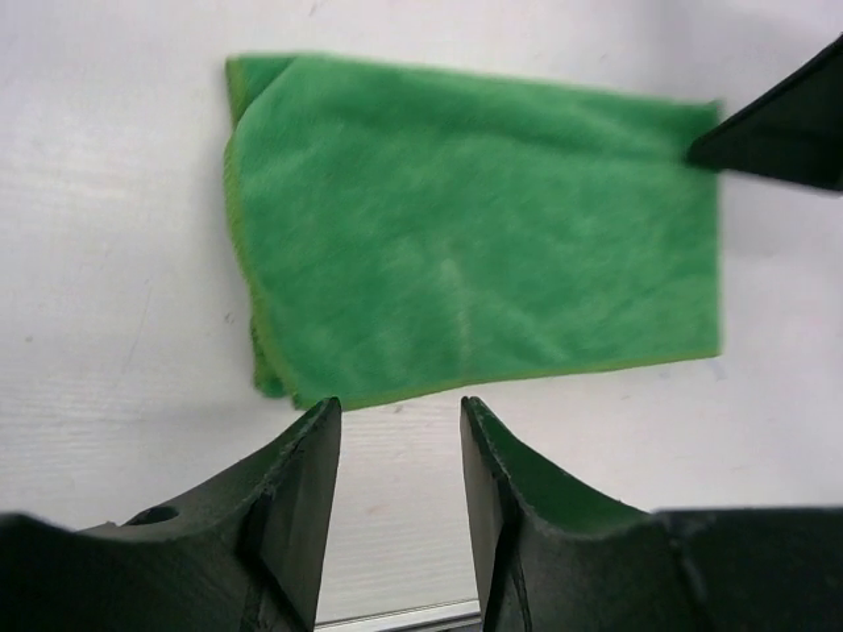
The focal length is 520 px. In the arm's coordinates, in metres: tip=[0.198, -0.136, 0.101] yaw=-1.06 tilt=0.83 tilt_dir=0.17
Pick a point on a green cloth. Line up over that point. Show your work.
Green cloth: pixel (443, 229)
Spot straight below the gripper: (340, 359)
Error right in the picture ~ 0.050 m
Error up in the picture ~ 0.061 m
Picture right, in the arm's axes = (cos(yaw), sin(yaw)) = (cos(-1.06), sin(-1.06)) = (0.489, -0.872)
Picture up, in the arm's axes = (-sin(yaw), cos(yaw)) = (0.872, 0.489)
Move = error right * picture right + error up * picture up = 0.050 * (0.489, -0.872) + 0.061 * (0.872, 0.489) = (0.078, -0.014) m
Target = tip + move = (0.198, -0.136) + (0.078, -0.014) = (0.276, -0.150) m
Distance to move = sqrt(0.078**2 + (-0.014)**2) = 0.079 m
Lined up to begin with (within 0.02 m)? 0.079 >= 0.02, so no
